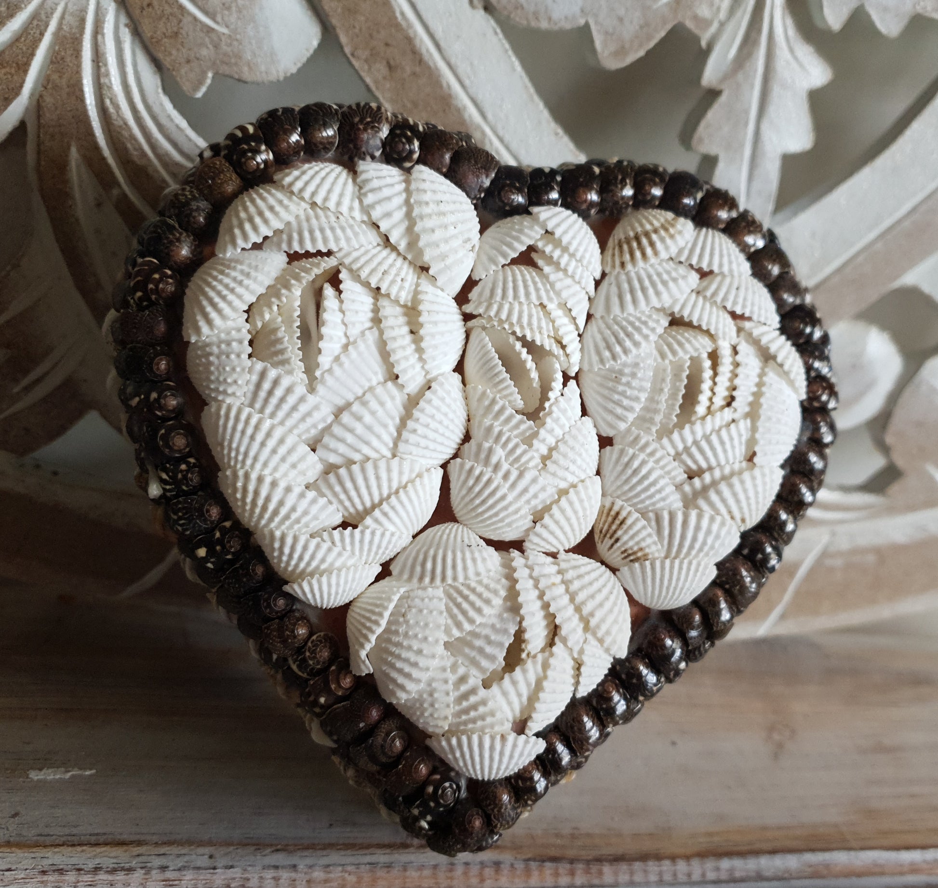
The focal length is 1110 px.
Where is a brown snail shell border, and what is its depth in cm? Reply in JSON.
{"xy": [246, 563], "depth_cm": 20.0}
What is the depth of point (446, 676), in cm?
20.0
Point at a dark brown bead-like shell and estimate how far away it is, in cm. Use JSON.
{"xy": [168, 244], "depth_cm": 19.7}
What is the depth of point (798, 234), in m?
0.275
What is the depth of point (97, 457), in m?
0.267
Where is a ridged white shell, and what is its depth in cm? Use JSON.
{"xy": [444, 228], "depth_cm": 20.6}
